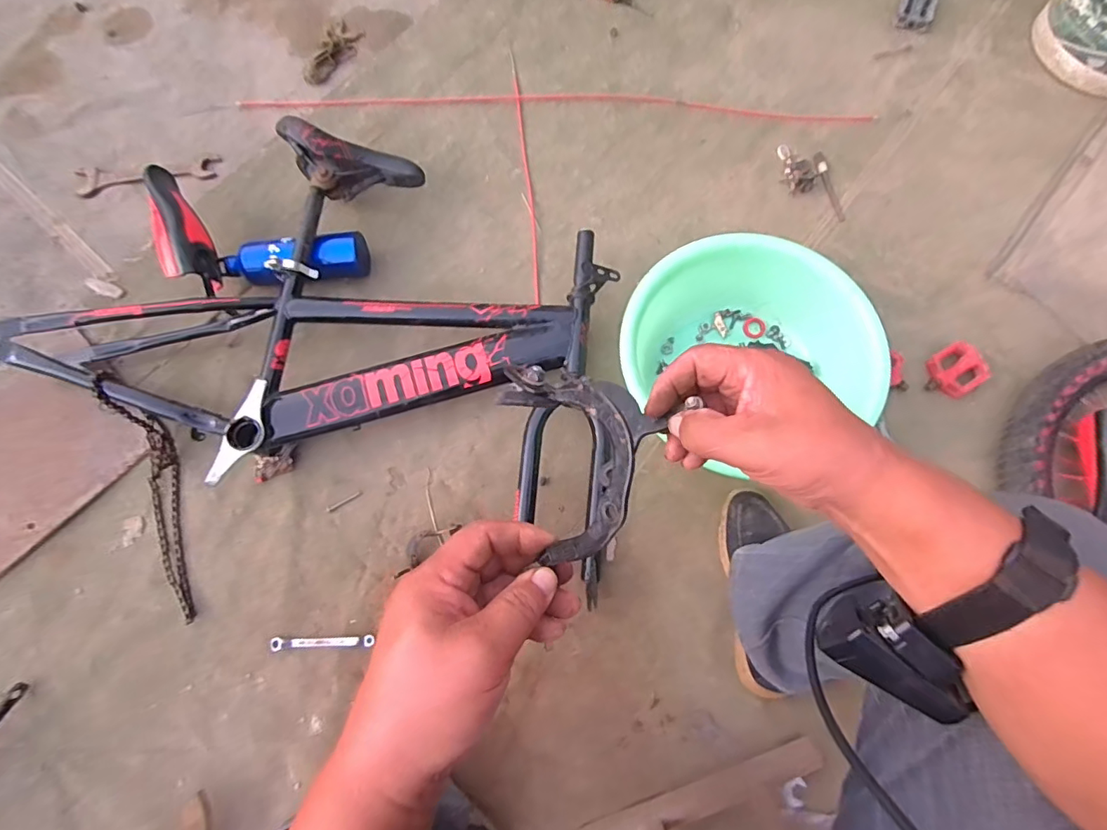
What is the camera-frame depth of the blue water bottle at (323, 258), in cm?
83.9
